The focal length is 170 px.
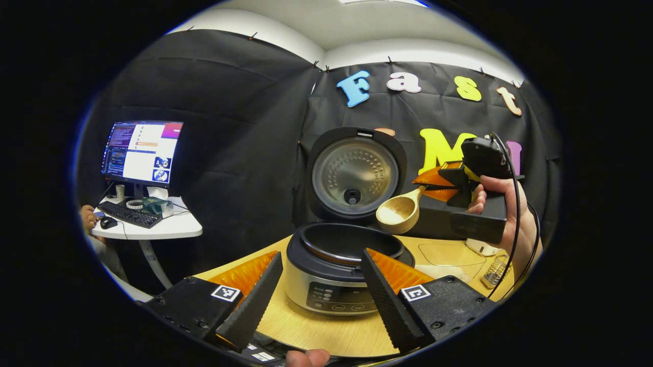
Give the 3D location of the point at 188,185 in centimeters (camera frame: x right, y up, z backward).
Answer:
(-67.0, -0.2, -58.5)

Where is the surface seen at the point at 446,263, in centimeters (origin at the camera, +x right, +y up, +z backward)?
(42.0, -30.6, -37.9)

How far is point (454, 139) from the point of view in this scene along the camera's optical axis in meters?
0.578

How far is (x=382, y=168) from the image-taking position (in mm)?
323

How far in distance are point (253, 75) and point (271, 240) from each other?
46.69 inches

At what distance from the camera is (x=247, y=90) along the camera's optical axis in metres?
0.697

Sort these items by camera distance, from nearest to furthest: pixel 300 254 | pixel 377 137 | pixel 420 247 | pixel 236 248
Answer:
pixel 300 254 → pixel 377 137 → pixel 420 247 → pixel 236 248

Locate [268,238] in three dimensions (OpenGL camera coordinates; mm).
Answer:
(-362, -381, -932)

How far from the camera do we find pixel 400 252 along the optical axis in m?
0.209

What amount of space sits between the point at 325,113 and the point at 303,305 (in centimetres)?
111.9

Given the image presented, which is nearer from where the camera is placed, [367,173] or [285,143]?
[367,173]

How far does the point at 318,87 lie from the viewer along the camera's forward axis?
1.069 m

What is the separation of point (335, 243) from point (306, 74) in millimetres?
1333

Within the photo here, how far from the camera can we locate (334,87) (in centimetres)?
102.4

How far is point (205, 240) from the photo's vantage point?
2.126 feet

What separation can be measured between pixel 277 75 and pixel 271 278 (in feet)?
3.900

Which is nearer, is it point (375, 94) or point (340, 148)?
point (340, 148)

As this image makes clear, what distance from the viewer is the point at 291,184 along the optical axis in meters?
1.016

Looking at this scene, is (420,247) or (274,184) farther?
(274,184)

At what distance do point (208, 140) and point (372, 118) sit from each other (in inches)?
35.96

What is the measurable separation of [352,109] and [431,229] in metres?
0.921

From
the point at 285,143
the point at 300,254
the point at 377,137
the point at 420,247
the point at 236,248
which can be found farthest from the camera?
the point at 285,143

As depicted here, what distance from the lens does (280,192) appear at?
96.9 centimetres
